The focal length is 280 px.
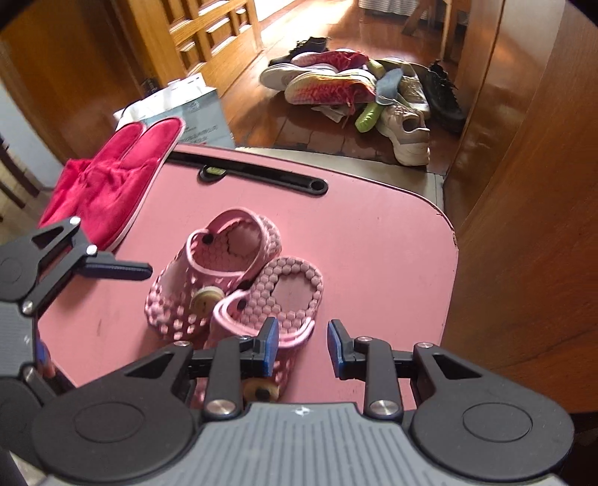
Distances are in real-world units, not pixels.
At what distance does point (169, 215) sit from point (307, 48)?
913mm

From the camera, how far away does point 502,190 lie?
0.219m

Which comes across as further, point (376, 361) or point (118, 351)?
point (118, 351)

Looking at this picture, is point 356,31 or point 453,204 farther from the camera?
point 356,31

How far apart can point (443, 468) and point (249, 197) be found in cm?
29.8

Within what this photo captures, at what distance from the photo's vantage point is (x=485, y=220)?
0.257 metres

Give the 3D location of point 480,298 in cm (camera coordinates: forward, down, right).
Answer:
(23.6, 3.9, 18.0)

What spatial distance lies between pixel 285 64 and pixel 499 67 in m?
0.719

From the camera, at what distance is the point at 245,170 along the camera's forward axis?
0.321m

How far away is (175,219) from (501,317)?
0.350 meters

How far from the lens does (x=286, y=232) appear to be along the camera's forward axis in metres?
0.275

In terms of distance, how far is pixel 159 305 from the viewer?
0.697 ft

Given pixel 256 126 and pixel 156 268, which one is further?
pixel 256 126

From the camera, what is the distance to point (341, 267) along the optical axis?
25.2 centimetres

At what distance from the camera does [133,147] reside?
0.359 metres

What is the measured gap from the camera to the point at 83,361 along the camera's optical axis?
227mm

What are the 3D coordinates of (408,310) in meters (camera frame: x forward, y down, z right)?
(0.227, 0.044, 0.093)
